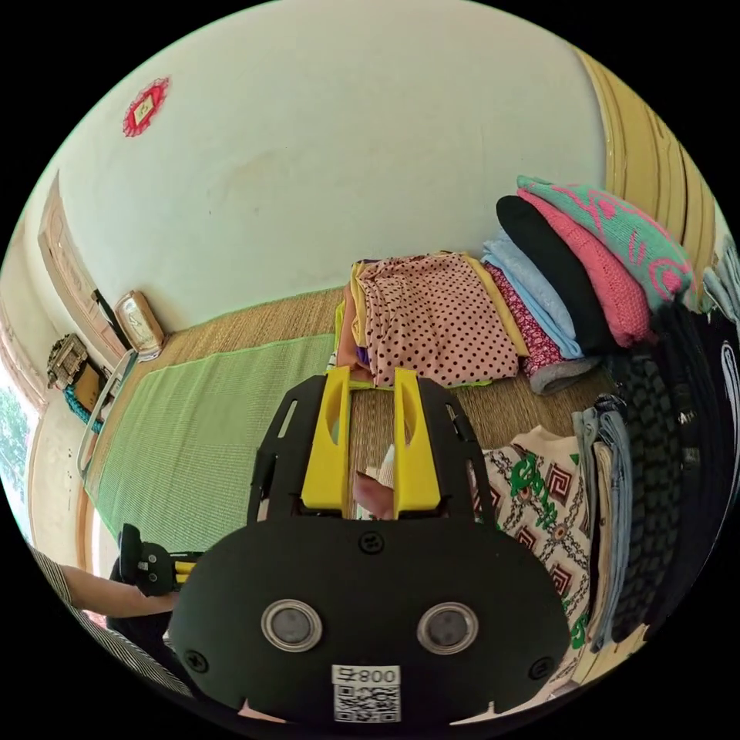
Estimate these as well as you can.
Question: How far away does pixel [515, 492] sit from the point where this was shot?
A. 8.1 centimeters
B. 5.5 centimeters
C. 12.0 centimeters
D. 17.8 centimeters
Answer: D

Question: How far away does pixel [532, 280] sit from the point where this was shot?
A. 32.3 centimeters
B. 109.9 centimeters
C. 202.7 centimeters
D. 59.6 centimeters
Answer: A

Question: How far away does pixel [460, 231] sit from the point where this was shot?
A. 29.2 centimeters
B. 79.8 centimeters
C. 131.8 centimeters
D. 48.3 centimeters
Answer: D

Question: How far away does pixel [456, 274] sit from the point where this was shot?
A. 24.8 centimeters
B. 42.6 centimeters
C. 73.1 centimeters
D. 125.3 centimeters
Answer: B

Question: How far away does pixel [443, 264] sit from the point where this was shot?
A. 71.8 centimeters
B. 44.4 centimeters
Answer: B

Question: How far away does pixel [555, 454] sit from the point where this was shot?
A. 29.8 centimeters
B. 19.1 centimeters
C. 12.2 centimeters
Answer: B

